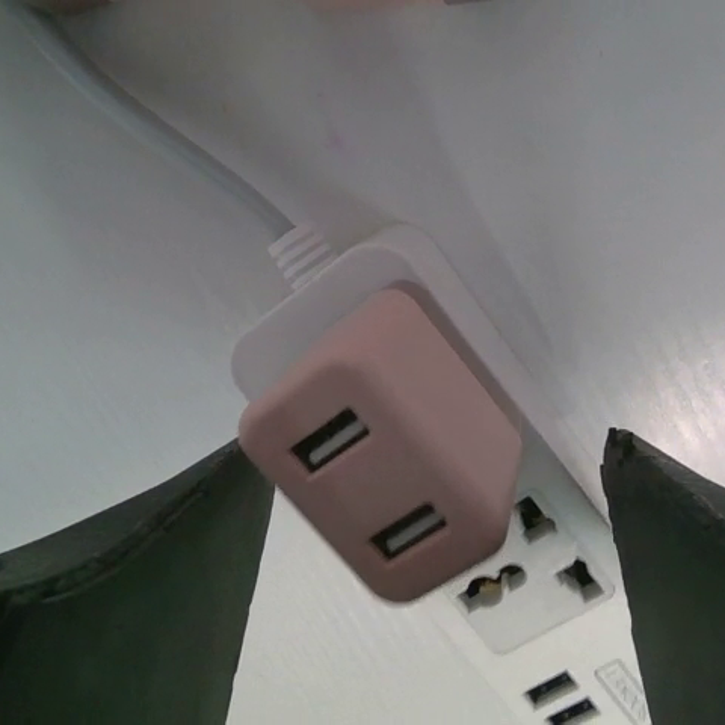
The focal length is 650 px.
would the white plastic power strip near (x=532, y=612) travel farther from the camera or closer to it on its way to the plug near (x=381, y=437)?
Closer.

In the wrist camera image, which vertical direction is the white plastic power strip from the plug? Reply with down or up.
Down.

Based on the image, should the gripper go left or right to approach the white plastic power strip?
Right.

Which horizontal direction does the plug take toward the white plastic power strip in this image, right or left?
Right.

